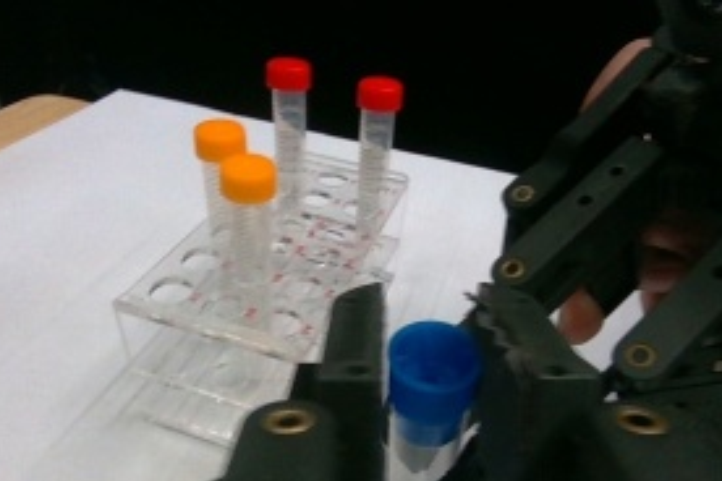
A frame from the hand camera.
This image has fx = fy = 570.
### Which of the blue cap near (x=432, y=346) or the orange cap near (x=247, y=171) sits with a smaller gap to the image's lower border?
The blue cap.

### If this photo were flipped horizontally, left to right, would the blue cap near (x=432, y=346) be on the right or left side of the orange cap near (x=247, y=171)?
Left.

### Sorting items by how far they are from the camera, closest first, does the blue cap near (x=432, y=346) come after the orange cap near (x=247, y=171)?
No.

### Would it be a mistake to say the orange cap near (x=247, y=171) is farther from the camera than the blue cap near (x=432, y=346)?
No.

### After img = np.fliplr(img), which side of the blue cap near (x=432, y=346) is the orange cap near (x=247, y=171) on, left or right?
Right.

